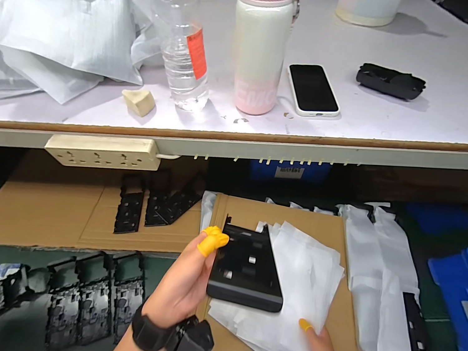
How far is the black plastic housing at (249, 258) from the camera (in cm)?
29.4
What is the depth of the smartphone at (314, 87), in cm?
39.8
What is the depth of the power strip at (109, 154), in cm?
36.1
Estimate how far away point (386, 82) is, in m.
0.387
